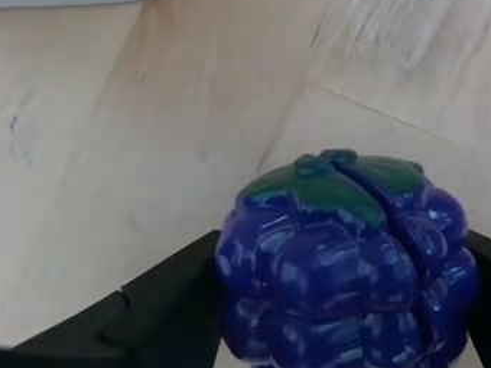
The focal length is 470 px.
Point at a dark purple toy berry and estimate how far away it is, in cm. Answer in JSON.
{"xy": [344, 292], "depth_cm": 7.3}
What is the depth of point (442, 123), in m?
0.119
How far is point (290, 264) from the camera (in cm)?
7.5
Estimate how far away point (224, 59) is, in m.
0.122
